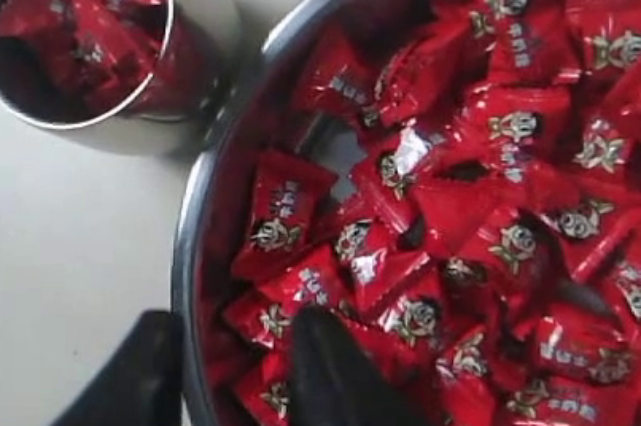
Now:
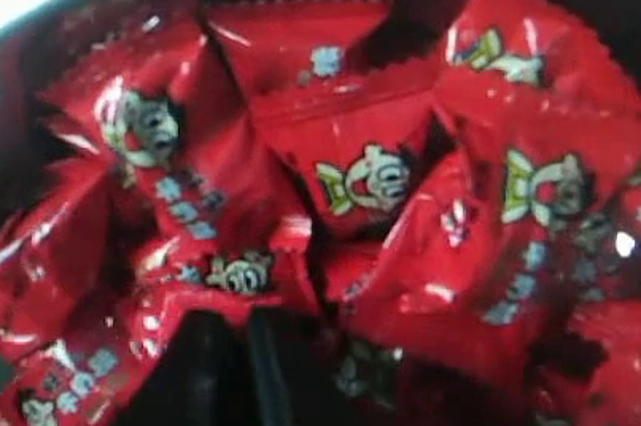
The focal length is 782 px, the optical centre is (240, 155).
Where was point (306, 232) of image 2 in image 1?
[576, 77]
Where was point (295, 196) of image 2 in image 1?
[574, 55]
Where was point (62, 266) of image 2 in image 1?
[435, 74]
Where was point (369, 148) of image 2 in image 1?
[627, 31]
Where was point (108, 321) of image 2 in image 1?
[444, 117]
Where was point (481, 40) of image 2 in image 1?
out of view
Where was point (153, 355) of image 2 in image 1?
on the gripper
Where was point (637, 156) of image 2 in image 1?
out of view
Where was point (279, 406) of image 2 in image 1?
on the gripper
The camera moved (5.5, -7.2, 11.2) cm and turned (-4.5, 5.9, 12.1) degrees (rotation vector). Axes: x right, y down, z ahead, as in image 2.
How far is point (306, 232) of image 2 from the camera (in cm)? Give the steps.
Match in image 1: (576, 77)
Lens distortion: small
With the camera's turn undone = (576, 77) rotated by (4.5, -5.9, -12.1) degrees = (460, -40)
Parallax in y = -40 - 232 = -272 px
Pixels from centre = -40 - 155 = -195 px
Depth = (focal length * move down - pixels from centre * move ahead) / parallax = (782 * (-7.2) - (-195) * 11.2) / (-272) = (-5630.4 - (-2184)) / (-272) = -3446.4 / (-272) = 12.7 cm
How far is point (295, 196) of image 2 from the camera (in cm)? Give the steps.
Match in image 1: (574, 55)
Lens distortion: small
With the camera's turn undone = (574, 55) rotated by (4.5, -5.9, -12.1) degrees = (454, -62)
Parallax in y = -62 - 196 = -258 px
Pixels from centre = -62 - 155 = -217 px
Depth = (focal length * move down - pixels from centre * move ahead) / parallax = (782 * (-7.2) - (-217) * 11.2) / (-258) = (-5630.4 - (-2430.4)) / (-258) = -3200 / (-258) = 12.4 cm
